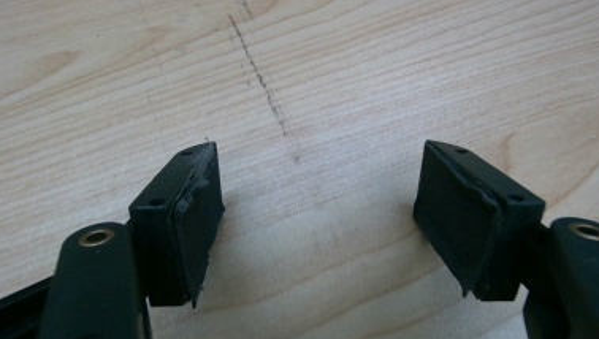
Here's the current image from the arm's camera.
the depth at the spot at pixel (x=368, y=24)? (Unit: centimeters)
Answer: Approximately 14.5 cm.
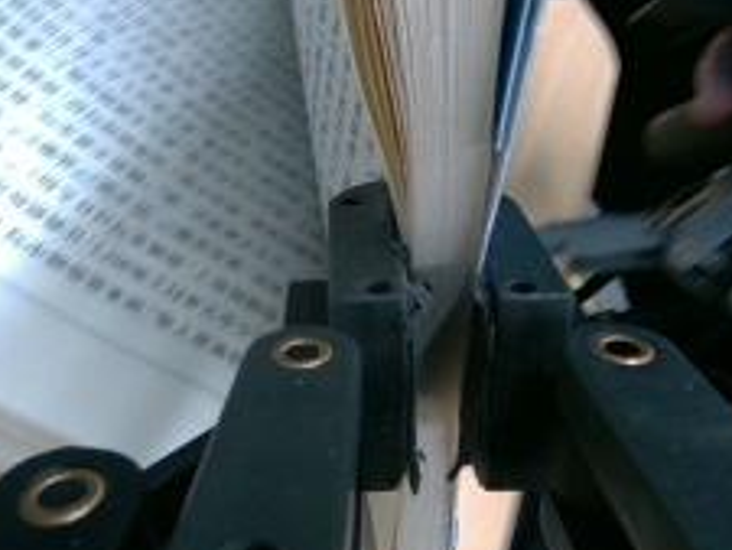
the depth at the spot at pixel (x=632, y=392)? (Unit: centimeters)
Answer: Approximately 7.1 cm.
